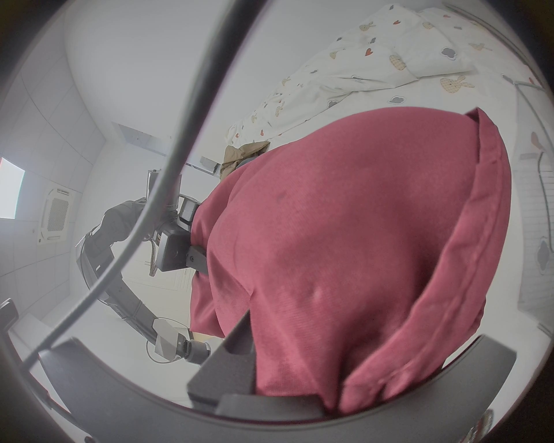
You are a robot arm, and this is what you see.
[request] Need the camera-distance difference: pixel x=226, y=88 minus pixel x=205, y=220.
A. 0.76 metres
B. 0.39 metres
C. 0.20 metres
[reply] A
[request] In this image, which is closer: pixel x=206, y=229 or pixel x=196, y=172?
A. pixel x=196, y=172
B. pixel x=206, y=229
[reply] B
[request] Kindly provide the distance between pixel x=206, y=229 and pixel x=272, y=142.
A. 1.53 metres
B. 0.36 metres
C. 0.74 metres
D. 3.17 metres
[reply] C
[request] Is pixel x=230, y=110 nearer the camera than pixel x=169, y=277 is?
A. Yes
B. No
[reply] A
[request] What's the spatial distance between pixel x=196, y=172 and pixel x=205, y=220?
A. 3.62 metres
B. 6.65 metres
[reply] A
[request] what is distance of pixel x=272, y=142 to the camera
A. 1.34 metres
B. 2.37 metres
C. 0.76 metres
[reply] C
